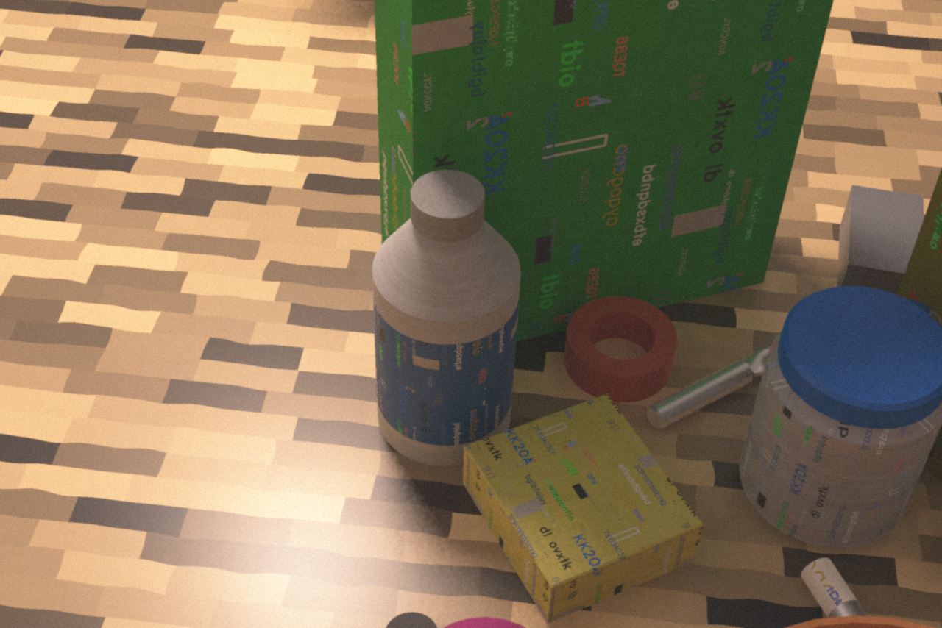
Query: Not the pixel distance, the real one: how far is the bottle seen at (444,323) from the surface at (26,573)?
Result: approximately 21 centimeters
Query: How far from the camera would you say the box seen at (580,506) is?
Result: approximately 58 centimeters
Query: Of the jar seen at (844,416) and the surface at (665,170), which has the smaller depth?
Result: the jar seen at (844,416)
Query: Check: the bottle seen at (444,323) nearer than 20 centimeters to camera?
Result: no
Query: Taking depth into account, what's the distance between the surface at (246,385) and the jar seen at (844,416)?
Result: approximately 28 centimeters
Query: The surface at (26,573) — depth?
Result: approximately 59 centimeters
